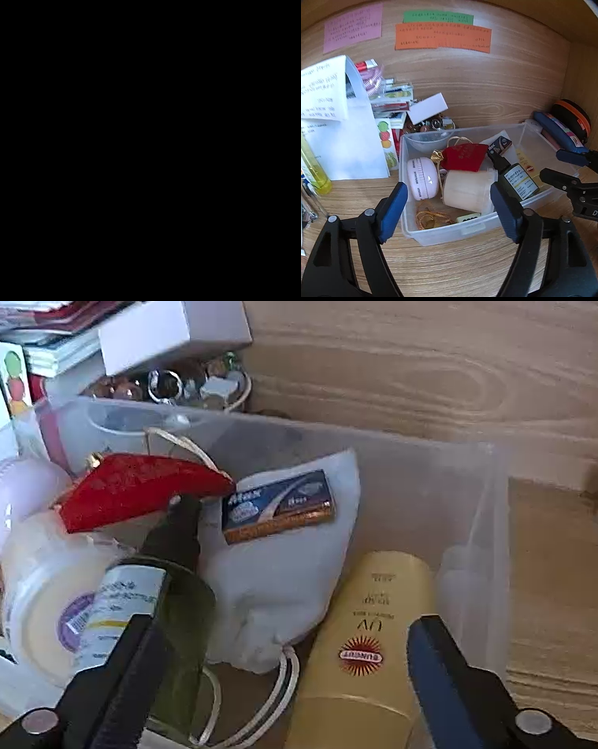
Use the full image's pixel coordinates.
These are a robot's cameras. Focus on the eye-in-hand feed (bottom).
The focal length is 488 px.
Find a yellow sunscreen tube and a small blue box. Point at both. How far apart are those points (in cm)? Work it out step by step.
Yellow sunscreen tube: at (366, 669), depth ≈ 16.7 cm
Small blue box: at (280, 507), depth ≈ 19.9 cm
Difference in the image plane ≈ 6.6 cm
Depth difference = 19.9 - 16.7 = 3.2 cm
Straight-line distance = sqrt(difference in the image plane^2 + depth difference^2) = sqrt(6.6^2 + 3.2^2) = 7.3 cm
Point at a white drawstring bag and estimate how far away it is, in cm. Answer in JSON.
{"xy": [284, 582], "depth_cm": 18.2}
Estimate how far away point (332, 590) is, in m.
0.19
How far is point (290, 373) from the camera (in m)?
0.33
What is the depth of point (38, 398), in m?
0.28
